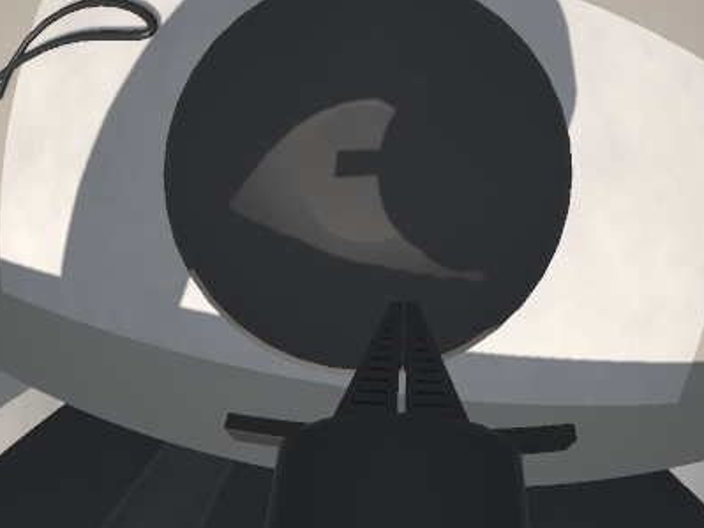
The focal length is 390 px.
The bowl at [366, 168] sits 0.191 m from the camera.
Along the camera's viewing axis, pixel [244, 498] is 0.552 m out.
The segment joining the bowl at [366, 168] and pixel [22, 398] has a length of 1.450 m.
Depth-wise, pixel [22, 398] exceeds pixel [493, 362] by 0.731 m.
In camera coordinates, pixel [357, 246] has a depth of 0.198 m.
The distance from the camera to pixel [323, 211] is 0.196 m.
